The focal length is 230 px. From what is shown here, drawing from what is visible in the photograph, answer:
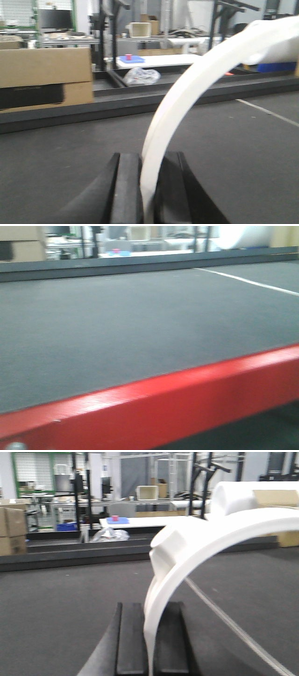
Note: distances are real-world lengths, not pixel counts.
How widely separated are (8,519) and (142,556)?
0.668 meters

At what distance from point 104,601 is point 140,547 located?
1.620ft

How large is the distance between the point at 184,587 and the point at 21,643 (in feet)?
1.890

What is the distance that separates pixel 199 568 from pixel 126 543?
0.482m

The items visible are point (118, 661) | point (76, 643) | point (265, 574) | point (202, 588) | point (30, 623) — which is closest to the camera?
point (118, 661)

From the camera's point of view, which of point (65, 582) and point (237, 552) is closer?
point (65, 582)

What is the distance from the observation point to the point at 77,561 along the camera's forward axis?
114.2cm

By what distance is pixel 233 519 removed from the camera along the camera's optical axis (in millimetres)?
94

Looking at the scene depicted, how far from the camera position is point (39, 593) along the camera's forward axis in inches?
34.79

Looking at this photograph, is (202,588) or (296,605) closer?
(296,605)

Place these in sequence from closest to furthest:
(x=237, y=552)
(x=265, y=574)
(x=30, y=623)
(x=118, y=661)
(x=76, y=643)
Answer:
(x=118, y=661) → (x=76, y=643) → (x=30, y=623) → (x=265, y=574) → (x=237, y=552)

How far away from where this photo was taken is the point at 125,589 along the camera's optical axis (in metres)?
0.909

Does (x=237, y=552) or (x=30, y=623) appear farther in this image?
(x=237, y=552)

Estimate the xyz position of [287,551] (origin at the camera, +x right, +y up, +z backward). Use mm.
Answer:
(819, 33, -1382)

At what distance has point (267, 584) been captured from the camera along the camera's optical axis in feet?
3.100

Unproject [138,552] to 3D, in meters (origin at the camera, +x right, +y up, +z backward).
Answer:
(-0.057, 0.023, -1.279)

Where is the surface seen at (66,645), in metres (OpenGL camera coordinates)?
(-0.217, -0.233, -0.609)

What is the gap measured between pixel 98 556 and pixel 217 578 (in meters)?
0.591

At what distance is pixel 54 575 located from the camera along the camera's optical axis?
1056 millimetres

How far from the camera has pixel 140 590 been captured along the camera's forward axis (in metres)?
0.900

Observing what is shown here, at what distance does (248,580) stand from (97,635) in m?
0.671

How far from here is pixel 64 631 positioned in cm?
66.5

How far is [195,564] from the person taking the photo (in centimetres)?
8.7
